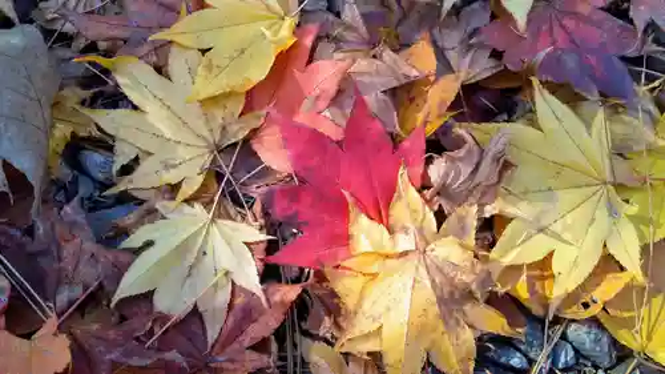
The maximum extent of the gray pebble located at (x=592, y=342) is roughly 1 inch.
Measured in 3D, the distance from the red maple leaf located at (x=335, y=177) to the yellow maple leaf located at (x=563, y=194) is 3 inches.
